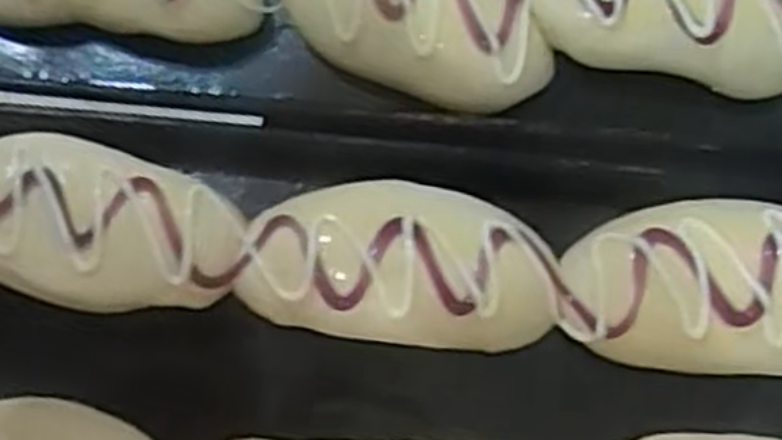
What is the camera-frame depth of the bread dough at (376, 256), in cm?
45.1
